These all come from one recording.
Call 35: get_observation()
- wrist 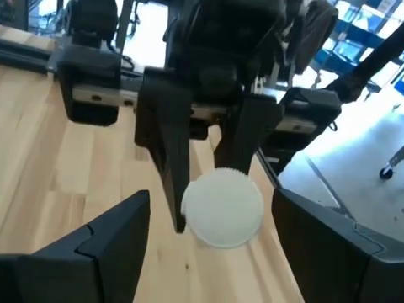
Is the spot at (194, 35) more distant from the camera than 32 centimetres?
nope
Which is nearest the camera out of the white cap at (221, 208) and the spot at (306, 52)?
white cap at (221, 208)
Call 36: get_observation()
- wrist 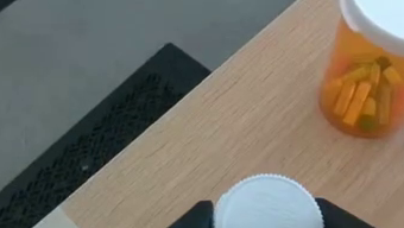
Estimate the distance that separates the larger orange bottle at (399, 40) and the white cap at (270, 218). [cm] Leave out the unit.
6.4
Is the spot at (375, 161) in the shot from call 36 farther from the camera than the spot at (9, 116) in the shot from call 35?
nope
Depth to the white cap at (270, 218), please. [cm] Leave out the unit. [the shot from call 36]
8.8
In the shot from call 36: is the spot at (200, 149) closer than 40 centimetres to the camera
yep
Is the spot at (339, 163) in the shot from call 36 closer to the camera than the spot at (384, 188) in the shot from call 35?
yep
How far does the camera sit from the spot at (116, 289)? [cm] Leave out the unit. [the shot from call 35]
6.8
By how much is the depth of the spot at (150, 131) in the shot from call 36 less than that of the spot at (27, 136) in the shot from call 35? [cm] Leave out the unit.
20.2
